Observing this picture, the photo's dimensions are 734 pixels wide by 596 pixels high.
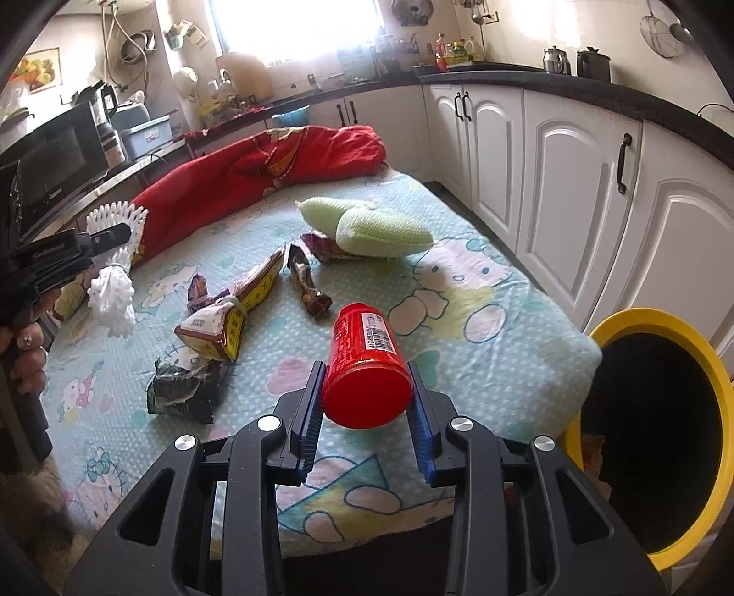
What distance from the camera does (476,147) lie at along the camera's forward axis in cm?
91.6

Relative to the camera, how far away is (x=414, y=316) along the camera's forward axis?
198 mm

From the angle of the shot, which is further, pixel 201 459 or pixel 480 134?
pixel 480 134

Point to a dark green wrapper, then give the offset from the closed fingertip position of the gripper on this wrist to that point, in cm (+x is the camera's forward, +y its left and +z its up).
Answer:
(184, 390), offset (3.5, 13.1, -2.8)

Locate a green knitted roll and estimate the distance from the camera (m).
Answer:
(372, 227), 0.193 m

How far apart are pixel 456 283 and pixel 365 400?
147mm

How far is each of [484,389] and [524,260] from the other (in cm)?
86.7

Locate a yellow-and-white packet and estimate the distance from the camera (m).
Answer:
[230, 317], 0.210 m

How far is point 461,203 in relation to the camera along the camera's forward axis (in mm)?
1330

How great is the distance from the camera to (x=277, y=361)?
7.60 inches

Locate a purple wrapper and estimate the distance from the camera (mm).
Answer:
(200, 289), 244 mm

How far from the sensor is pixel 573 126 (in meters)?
0.406

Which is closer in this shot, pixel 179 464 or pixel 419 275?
pixel 179 464

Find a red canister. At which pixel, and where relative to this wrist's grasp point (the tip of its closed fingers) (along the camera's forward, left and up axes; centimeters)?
[365,362], offset (-3.7, 0.1, 1.6)

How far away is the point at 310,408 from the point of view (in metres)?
0.088

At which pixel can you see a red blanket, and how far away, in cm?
(257,179), 44.9 cm

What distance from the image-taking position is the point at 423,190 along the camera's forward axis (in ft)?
1.099

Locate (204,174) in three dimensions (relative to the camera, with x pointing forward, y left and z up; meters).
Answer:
(0.405, 0.284, 0.224)

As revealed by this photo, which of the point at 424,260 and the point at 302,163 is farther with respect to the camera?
the point at 302,163

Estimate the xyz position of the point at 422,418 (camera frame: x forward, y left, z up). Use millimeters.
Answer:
(82, -18, -38)

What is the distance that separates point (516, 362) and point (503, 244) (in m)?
1.002

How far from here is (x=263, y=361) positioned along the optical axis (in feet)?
0.643
